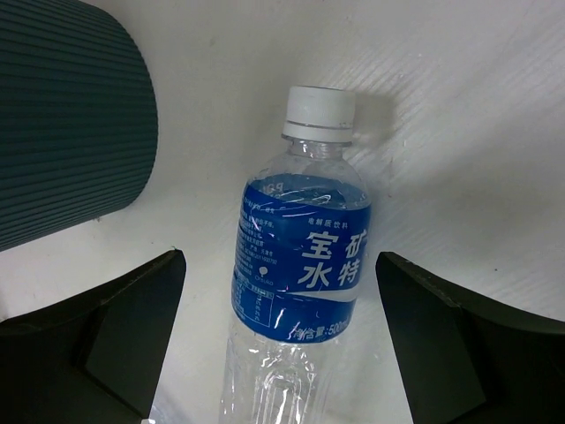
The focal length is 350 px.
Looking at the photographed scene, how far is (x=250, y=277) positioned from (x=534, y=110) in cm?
13.9

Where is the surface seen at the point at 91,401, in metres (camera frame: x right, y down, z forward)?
(-0.044, 0.045, 0.081)

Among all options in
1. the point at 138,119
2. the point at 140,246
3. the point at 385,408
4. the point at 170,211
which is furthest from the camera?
the point at 140,246

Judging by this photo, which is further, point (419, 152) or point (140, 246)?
point (140, 246)

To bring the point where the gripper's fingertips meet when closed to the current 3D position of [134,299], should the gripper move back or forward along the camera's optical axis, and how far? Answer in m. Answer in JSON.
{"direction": "back", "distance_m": 0.046}

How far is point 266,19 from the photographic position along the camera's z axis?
0.638 feet

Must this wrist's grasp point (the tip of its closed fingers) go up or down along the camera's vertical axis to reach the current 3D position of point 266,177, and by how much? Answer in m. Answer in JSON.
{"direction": "up", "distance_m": 0.036}

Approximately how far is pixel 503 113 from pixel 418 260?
7.9 cm

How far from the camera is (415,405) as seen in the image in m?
0.107

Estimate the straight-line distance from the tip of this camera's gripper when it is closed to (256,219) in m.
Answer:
0.020

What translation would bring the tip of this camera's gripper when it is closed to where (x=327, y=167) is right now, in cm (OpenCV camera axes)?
(2.1, -4.0, 0.5)

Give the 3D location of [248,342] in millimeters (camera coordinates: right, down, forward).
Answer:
(-23, 98, 258)

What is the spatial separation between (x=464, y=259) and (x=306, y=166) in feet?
0.301

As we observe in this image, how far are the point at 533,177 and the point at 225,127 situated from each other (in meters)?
0.168

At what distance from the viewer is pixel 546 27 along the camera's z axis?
13.5 cm

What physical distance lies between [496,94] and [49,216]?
0.845ft

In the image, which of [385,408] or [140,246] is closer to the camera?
[385,408]

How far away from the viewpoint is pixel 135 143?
9.49 inches

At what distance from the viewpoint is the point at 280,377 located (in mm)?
249

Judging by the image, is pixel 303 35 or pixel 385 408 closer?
pixel 303 35

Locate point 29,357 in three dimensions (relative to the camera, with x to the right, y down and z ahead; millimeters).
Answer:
(-45, 26, 62)

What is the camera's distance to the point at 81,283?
36.6 cm

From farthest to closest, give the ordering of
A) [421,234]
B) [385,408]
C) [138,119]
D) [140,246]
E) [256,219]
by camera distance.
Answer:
[140,246] → [138,119] → [385,408] → [421,234] → [256,219]

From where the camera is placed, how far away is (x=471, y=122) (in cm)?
15.5

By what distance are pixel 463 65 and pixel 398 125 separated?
0.037m

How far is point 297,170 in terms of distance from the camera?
0.492 feet

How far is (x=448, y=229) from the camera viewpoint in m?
0.170
